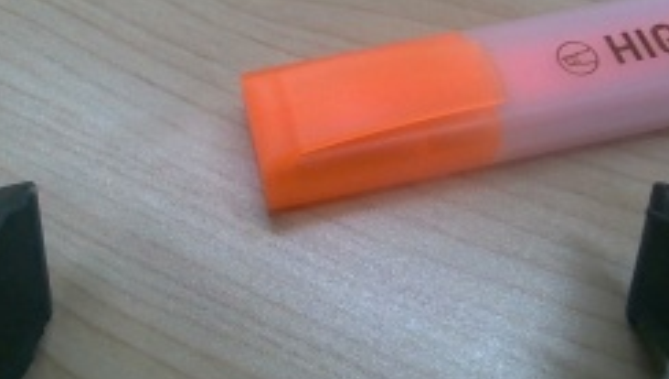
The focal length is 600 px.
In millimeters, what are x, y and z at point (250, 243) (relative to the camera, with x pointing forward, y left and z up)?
(100, 14, -9)

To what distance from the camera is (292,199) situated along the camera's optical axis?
99 millimetres

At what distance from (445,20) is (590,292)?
0.059 m

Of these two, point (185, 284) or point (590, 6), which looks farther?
point (590, 6)

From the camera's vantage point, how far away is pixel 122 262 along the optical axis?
9.7 centimetres

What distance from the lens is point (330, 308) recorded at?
97 millimetres

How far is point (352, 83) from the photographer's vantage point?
98mm

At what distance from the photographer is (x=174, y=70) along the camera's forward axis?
114 mm

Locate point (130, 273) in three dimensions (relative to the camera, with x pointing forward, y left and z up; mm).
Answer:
(97, 34, -14)

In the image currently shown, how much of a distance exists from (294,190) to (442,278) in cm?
2.8

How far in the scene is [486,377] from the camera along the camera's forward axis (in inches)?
3.73

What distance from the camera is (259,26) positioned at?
12.0 cm

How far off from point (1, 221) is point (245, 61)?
6.0 centimetres

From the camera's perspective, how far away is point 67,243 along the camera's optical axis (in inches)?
3.86

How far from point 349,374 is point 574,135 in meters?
0.055

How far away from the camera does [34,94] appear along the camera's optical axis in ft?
0.359

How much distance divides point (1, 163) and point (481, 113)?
84 millimetres

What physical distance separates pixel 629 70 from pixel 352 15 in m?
0.052

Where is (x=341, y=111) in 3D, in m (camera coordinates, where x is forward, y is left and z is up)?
(0.096, -0.001, 0.013)
